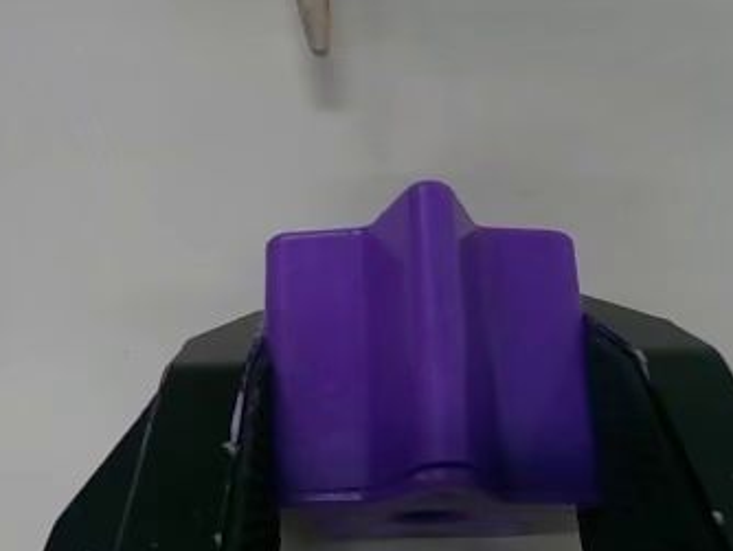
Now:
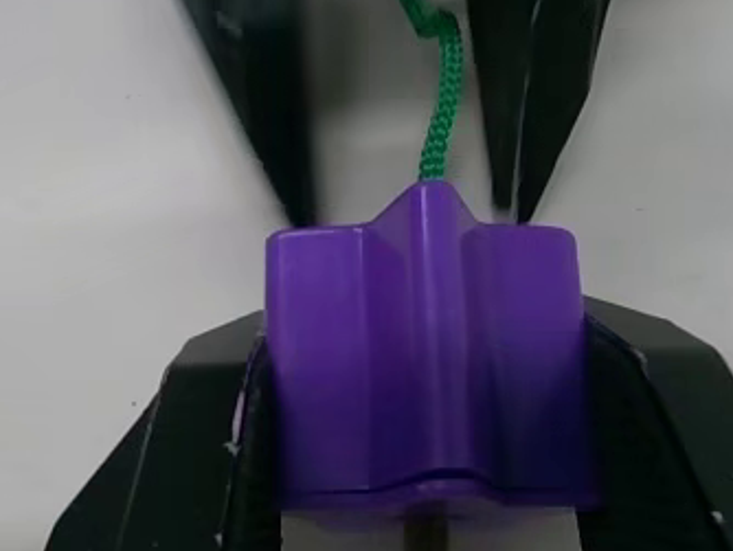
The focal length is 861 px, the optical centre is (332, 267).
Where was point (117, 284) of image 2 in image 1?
[4, 138]
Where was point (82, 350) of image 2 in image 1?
out of view
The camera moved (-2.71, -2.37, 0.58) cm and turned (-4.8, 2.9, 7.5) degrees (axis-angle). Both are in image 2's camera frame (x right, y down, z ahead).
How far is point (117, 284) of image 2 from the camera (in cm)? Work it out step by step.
Match in image 1: (4, 138)
Lens distortion: small
Without the rotation = (4, 138) rotated by (4.8, -2.9, -7.5) degrees = (-71, 108)
Shift in x = -71 - 117 = -188 px
Pixels from centre = -71 - 332 = -403 px
Depth = (focal length * move right - pixels from centre * move ahead) / shift = (861 * (-2.71) - (-403) * 0.58) / (-188) = (-2333.31 - (-233.74)) / (-188) = -2099.57 / (-188) = 11.2 cm
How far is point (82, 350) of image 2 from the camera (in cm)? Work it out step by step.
Match in image 1: out of view, so can't triangulate
Depth by eye: about 10.8 cm
